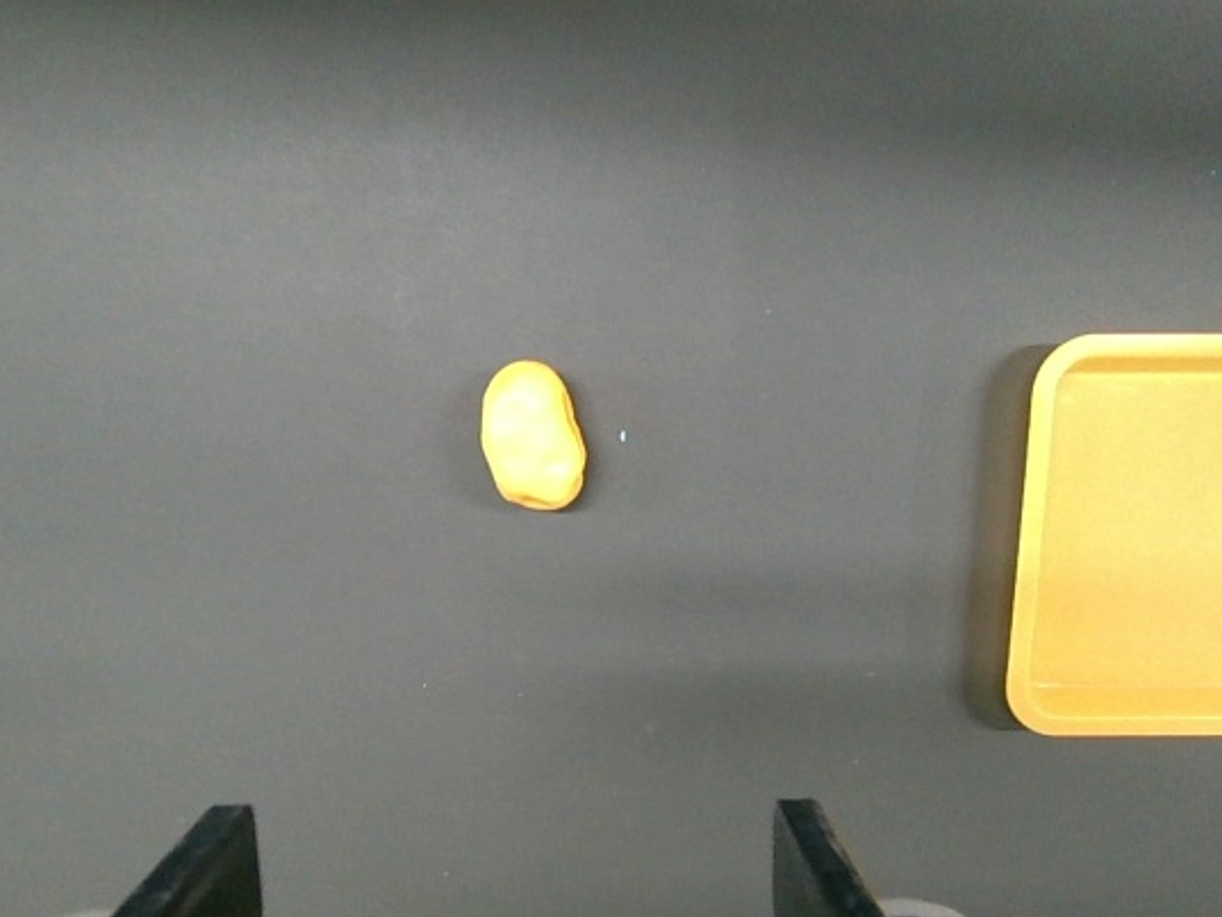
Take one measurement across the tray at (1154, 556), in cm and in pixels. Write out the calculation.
Physical span ≈ 26.2 cm
Edge pixels: (1150, 335), (1150, 733)
Apparent span = 733 - 335 = 398 px
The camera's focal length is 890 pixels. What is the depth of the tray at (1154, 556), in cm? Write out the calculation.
Depth = focal length × physical span / apparent span = 890 × 26.2 / 398 = 58.6 cm
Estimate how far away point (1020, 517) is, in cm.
58.7
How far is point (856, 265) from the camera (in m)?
0.56
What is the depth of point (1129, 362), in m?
0.55
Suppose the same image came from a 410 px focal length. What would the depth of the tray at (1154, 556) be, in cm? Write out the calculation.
Depth = focal length × physical span / apparent span = 410 × 26.2 / 398 = 27.0 cm
